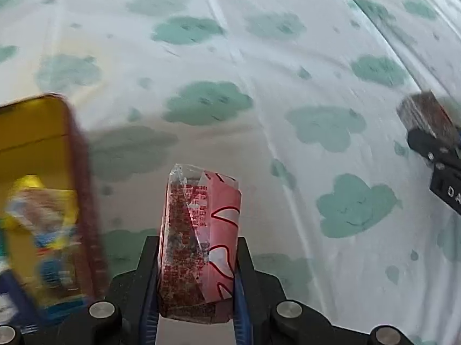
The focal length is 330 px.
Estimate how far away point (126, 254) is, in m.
0.197
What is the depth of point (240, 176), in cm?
22.4
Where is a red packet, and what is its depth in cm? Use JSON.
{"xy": [197, 262], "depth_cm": 9.9}
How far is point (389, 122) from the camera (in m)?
0.251
